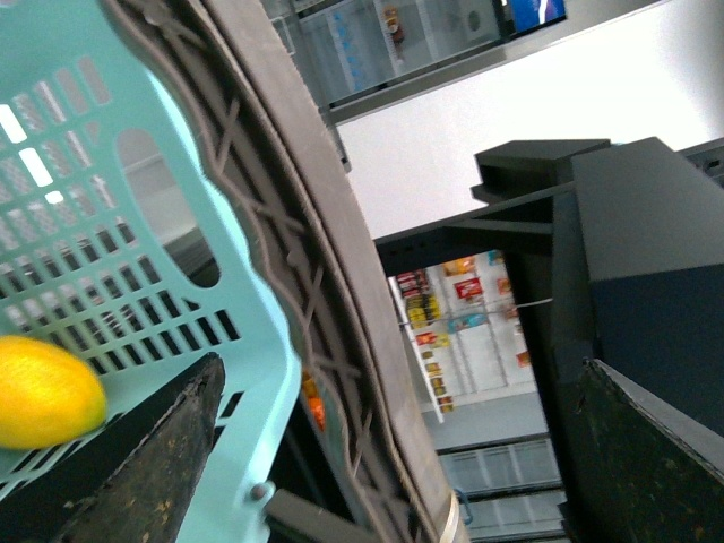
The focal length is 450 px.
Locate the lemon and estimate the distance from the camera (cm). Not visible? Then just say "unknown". (40, 396), 26.3 cm
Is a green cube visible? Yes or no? No.
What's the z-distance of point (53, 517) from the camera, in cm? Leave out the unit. 5.6
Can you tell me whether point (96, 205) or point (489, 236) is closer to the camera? point (96, 205)
